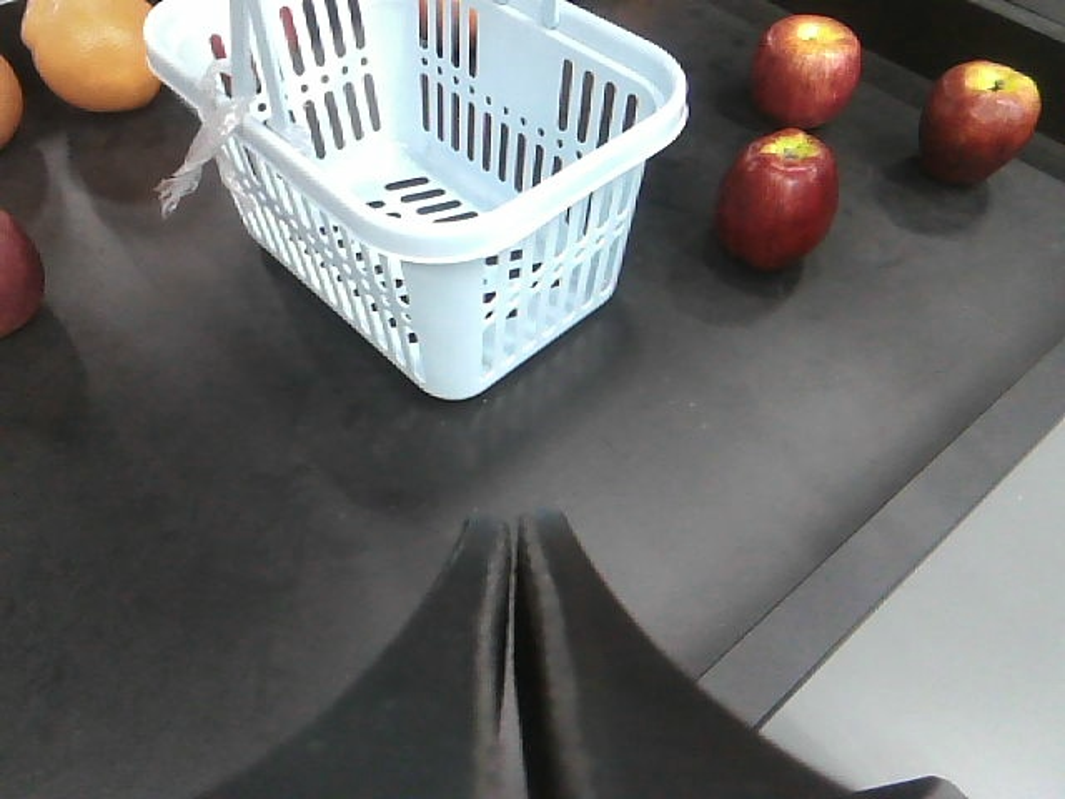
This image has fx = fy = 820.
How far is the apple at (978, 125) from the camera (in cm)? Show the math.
True span ≈ 6.9 cm
Edges: (927, 100), (1022, 148)
Apparent span = √((1022 − 927)² + (148 − 100)²) = 106 px
Distance = focal length × true span ÷ apparent span = 820 × 6.9 ÷ 106 = 53.4 cm
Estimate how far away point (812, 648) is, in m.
0.313
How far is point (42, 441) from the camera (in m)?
0.450
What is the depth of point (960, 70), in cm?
56.2
